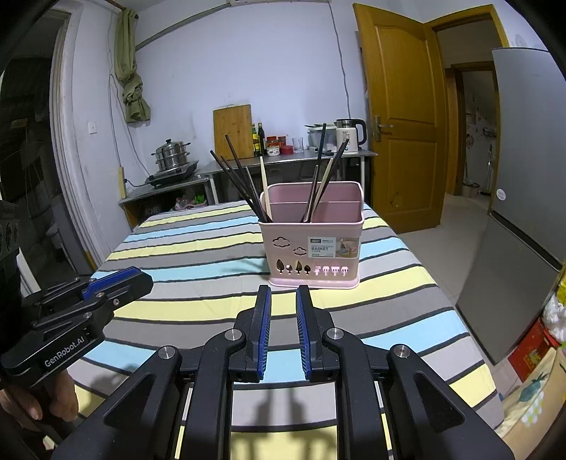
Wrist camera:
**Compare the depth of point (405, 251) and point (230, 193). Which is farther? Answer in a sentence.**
Point (230, 193) lies farther out.

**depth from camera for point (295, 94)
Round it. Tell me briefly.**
About 146 cm from the camera.

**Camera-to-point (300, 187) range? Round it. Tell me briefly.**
Approximately 36 cm.

